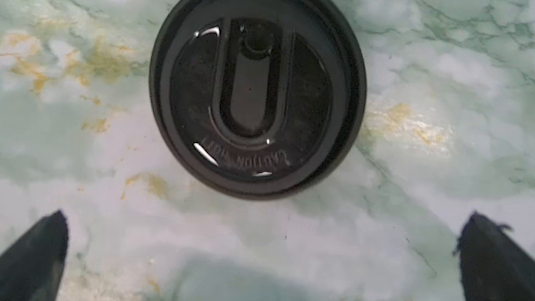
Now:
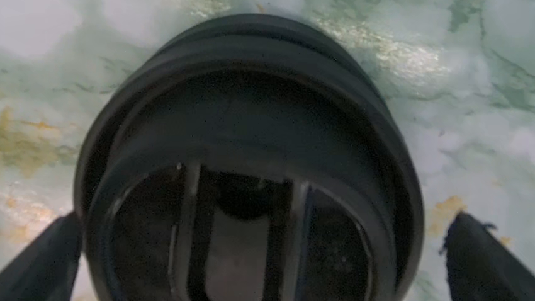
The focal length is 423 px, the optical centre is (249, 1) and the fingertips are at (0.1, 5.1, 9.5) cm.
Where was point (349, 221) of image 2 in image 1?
[316, 61]
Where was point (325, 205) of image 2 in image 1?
[302, 46]
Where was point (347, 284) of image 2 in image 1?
[315, 106]
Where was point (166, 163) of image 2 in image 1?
[211, 20]
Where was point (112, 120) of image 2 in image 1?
[175, 19]
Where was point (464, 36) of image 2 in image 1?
out of view
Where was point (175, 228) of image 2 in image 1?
[213, 68]
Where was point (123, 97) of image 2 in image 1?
[181, 4]
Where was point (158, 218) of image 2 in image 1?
[203, 64]
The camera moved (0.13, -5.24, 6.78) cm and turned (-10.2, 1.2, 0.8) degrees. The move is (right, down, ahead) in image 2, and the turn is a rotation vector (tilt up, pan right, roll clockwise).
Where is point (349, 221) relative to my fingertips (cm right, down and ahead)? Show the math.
Match in image 1: (316, 61)
Lens distortion: small
Without the rotation = (316, 61) rotated by (10.2, -1.2, -0.8) degrees = (307, -16)
Disparity in y = -16 - 221 = -237 px
Pixels from centre = -16 - 1 = -17 px
Depth = (focal length × move down - pixels from centre × move ahead) / disparity = (423 × (-5.24) - (-17) × 6.78) / (-237) = (-2216.52 - (-115.26)) / (-237) = -2101.26 / (-237) = 8.9 cm
Right of the camera ≈ 2.1 cm
Down from the camera ≈ 4.3 cm
Offset = (right, down, depth) - fingertips = (2.1, 4.3, 8.9) - (0.1, 5.1, 9.5) = (2.0, -0.8, -0.6) cm
Between the fingers? maybe
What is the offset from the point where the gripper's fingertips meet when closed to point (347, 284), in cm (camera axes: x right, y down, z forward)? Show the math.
Match in image 1: (315, 106)
Lens distortion: small
Without the rotation = (315, 106) rotated by (10.2, -1.2, -0.8) degrees = (305, 28)
Disparity in y = 28 - 284 = -256 px
Pixels from centre = 28 - 1 = 27 px
Depth = (focal length × move down - pixels from centre × move ahead) / disparity = (423 × (-5.24) - 27 × 6.78) / (-256) = (-2216.52 - 183.06) / (-256) = -2399.58 / (-256) = 9.4 cm
Right of the camera ≈ 2.2 cm
Down from the camera ≈ 5.9 cm
Offset = (right, down, depth) - fingertips = (2.2, 5.9, 9.4) - (0.1, 5.1, 9.5) = (2.1, 0.8, -0.1) cm
Between the fingers? maybe
